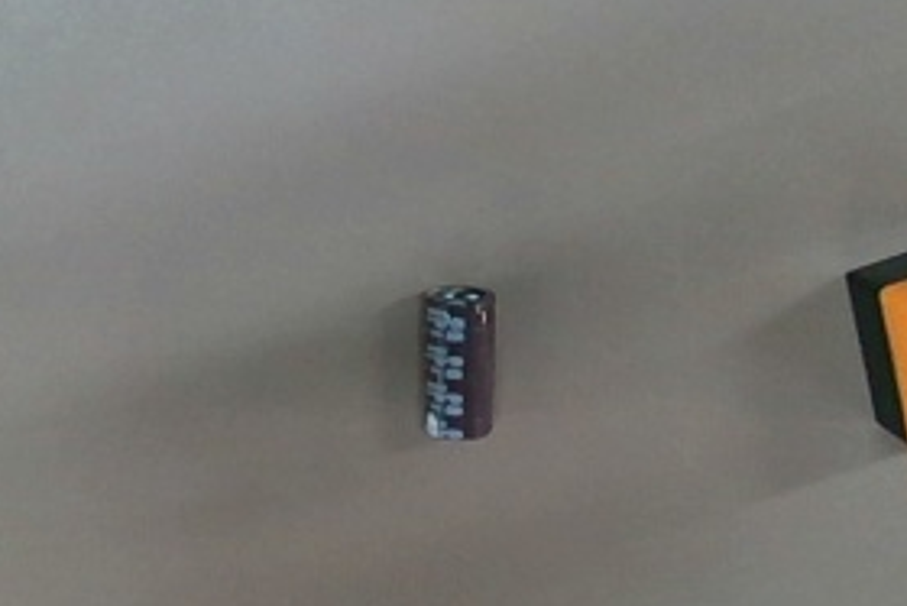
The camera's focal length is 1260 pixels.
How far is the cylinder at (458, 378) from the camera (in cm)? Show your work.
Actual span ≈ 6.5 cm
Edge pixels: (458, 286), (458, 439)
Span in the image = 439 - 286 = 153 px
Depth = focal length * actual span / span in the image = 1260 * 6.5 / 153 = 53.5 cm
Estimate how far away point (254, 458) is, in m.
0.56
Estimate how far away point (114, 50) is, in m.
0.51
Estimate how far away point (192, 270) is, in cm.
54.0
